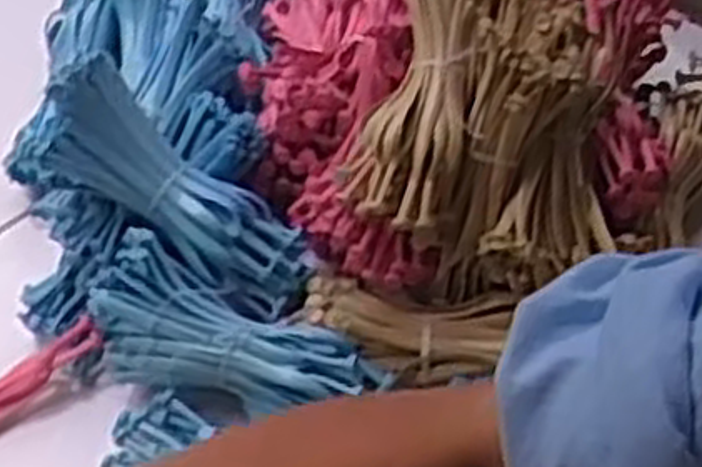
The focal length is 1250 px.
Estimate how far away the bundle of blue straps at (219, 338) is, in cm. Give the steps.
Edges: (121, 243), (378, 385)
Real size ~ 19.4 cm
Size in pixels = sqrt((378 - 121)**2 + (385 - 243)**2) = 294 px
Distance from the camera = focal length * real size / size in pixels = 1250 * 19.4 / 294 = 82.5 cm
